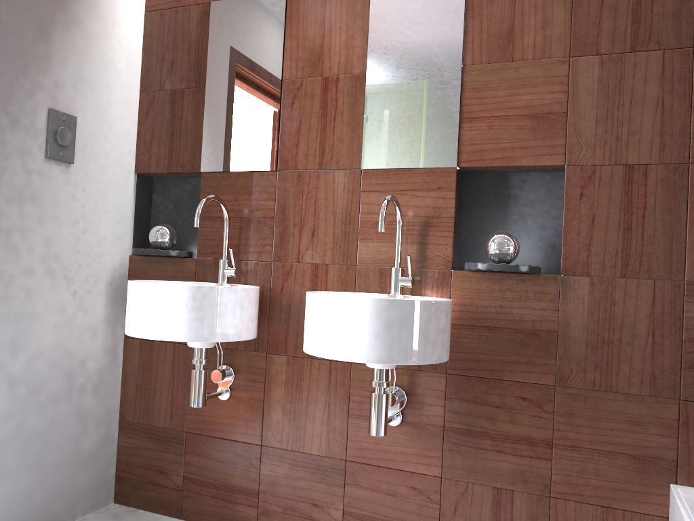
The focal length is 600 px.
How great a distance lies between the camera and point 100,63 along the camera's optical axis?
2.16m

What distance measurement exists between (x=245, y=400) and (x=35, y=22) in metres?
1.41

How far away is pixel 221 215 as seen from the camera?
2177mm

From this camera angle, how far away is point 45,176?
6.44 feet

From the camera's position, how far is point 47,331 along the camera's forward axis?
199 cm

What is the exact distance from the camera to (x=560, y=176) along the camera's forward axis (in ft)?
6.09

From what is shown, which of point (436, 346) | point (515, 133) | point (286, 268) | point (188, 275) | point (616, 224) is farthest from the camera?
point (188, 275)

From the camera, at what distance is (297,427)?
2027 mm

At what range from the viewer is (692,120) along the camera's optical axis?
1.62 meters

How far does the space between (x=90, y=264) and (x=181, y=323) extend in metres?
0.62

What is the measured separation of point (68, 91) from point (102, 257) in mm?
588

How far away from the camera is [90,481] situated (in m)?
2.19

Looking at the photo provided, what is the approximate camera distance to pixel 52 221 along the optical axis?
199cm

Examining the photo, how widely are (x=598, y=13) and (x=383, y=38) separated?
25.5 inches

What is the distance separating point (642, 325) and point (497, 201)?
565 mm

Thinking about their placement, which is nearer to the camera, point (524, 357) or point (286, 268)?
point (524, 357)

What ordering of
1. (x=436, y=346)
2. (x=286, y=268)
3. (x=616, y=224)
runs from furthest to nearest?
(x=286, y=268)
(x=616, y=224)
(x=436, y=346)

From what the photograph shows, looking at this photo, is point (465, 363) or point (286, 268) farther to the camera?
point (286, 268)

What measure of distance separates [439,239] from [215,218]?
83 cm

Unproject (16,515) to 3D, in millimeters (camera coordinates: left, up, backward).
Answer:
(1050, -811, -1910)

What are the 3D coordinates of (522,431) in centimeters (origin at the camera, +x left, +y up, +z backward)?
(-51, -50, -176)

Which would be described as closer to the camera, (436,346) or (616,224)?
(436,346)

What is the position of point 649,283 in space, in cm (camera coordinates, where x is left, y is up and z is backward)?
(-83, -6, -165)
